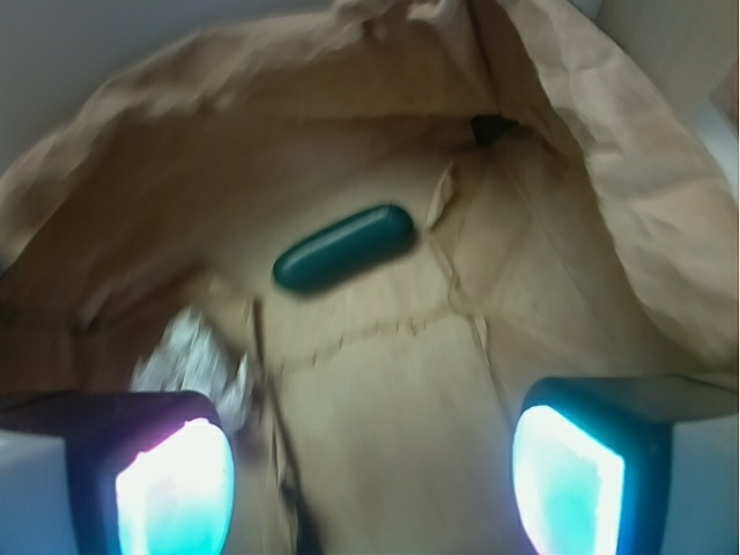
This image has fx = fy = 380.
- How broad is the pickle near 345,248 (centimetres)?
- 2.6cm.
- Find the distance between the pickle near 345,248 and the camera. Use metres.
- 0.184m.
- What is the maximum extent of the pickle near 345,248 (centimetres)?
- 7.4cm.
